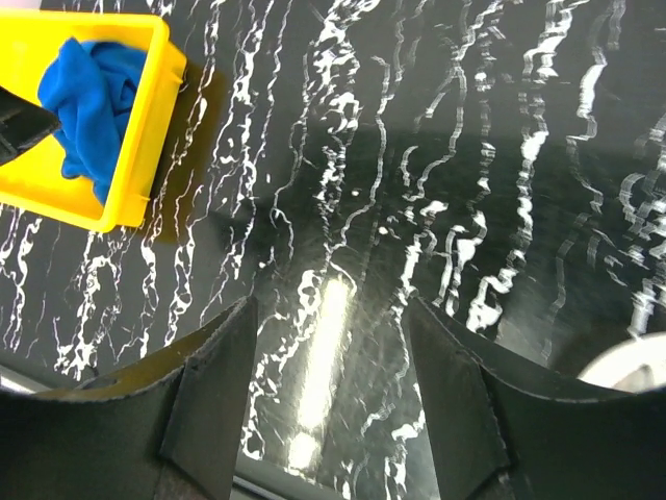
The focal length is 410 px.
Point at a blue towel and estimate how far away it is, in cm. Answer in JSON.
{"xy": [88, 85], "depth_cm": 44.4}
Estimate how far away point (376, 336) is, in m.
0.392
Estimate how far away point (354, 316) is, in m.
0.401
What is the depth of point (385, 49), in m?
0.421
